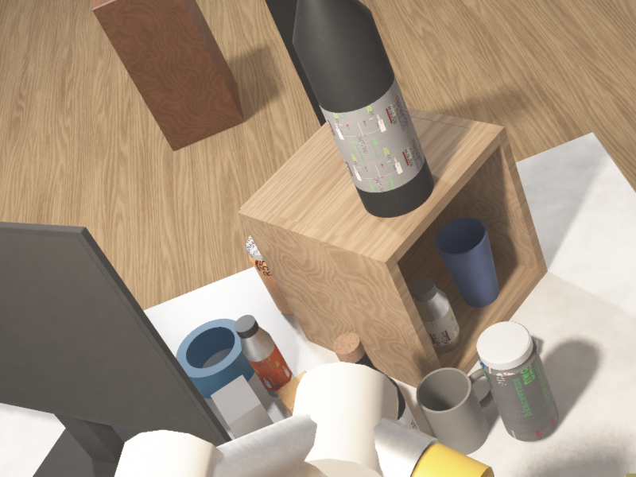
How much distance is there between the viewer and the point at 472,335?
1299 mm

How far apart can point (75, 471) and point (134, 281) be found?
1.560m

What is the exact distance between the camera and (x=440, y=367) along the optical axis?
1.225 metres

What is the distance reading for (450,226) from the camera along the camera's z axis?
130.7 cm

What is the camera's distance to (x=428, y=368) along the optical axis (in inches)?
48.03

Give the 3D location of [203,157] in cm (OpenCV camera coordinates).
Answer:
(-37.5, -26.8, 328.0)

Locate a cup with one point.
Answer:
[471, 264]

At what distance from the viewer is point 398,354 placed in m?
1.248

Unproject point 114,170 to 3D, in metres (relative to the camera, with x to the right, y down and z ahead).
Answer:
(-0.697, -0.233, 3.421)

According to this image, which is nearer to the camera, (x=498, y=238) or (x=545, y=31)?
(x=498, y=238)

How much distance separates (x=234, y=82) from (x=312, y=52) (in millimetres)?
2519

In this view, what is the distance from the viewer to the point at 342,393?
2.556ft

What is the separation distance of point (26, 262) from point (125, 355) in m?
0.149

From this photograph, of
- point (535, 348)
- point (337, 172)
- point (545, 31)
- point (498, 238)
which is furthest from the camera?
point (545, 31)

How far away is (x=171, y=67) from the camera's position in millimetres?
3180

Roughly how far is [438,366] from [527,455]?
14.9cm

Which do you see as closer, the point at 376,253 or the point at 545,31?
the point at 376,253

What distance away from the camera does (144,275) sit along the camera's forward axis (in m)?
2.923
